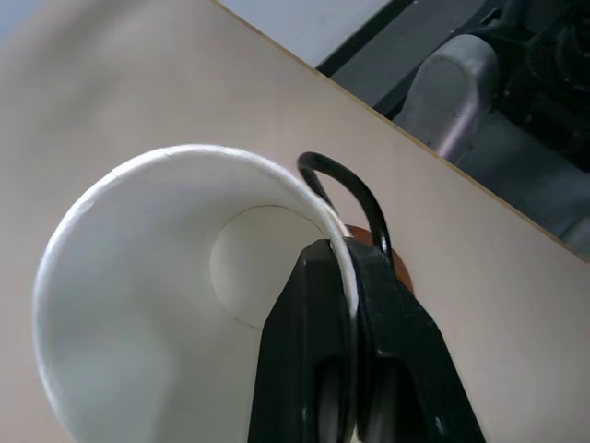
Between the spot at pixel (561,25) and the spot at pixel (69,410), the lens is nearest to the spot at pixel (69,410).
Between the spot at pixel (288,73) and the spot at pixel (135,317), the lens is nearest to the spot at pixel (135,317).
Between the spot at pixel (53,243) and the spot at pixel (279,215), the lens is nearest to the spot at pixel (53,243).
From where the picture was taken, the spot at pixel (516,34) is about 353 mm away.
